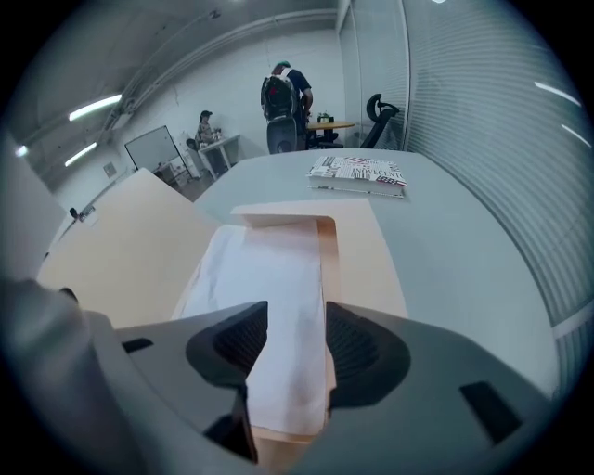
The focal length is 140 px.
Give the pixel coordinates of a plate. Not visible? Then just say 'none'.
none

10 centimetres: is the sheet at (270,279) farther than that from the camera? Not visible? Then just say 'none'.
yes

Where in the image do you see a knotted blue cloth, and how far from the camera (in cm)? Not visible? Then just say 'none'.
none

